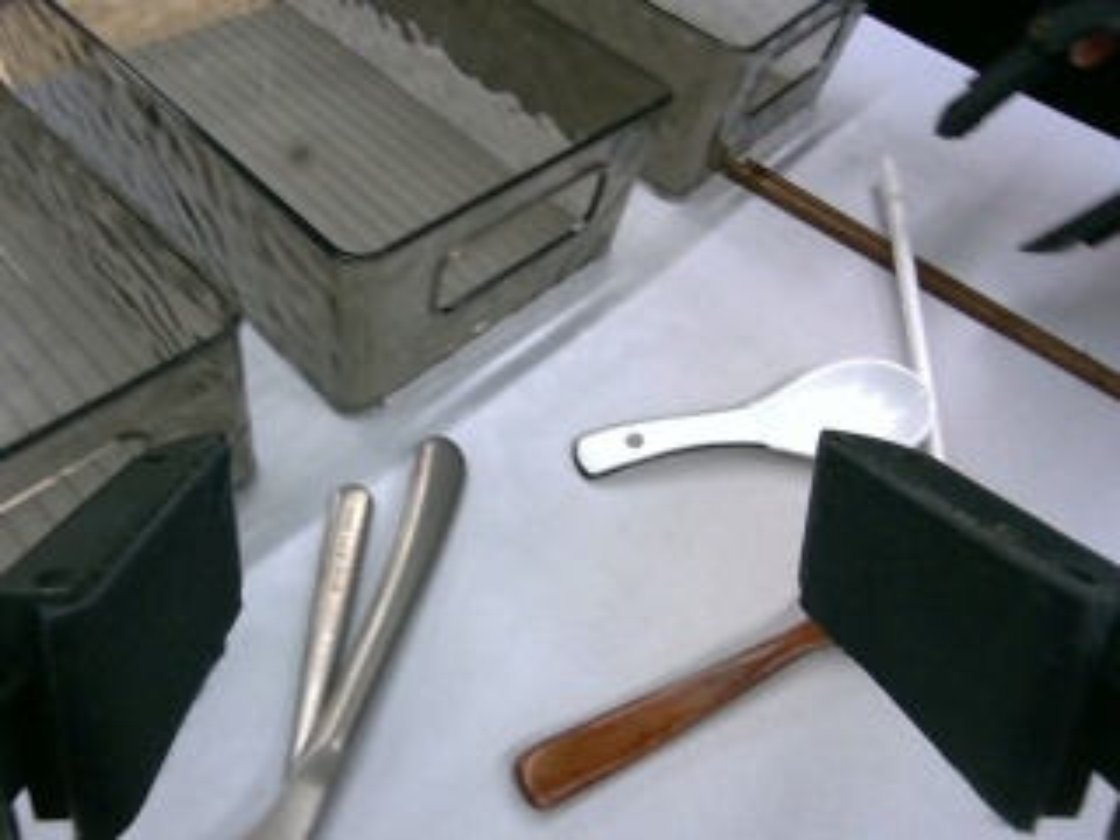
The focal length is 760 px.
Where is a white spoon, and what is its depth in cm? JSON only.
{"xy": [866, 397], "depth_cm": 28.3}
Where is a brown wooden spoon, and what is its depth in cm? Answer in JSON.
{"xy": [572, 761], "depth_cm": 20.8}
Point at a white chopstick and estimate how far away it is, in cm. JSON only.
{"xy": [890, 190], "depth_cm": 38.6}
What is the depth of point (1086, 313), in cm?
35.3
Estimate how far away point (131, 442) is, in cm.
18.7
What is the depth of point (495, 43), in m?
0.325
